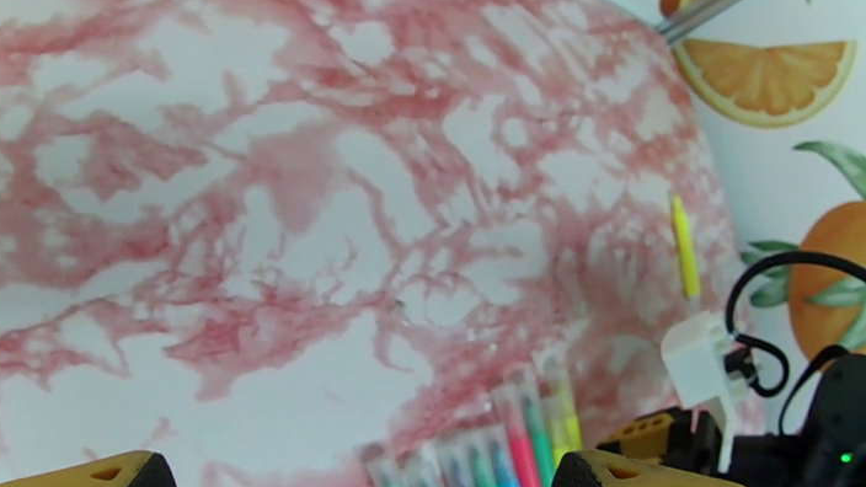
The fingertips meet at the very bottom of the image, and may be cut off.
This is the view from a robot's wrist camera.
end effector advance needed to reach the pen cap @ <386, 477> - 4.0 inches
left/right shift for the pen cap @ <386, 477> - 0.4 inches right
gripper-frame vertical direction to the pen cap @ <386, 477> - down
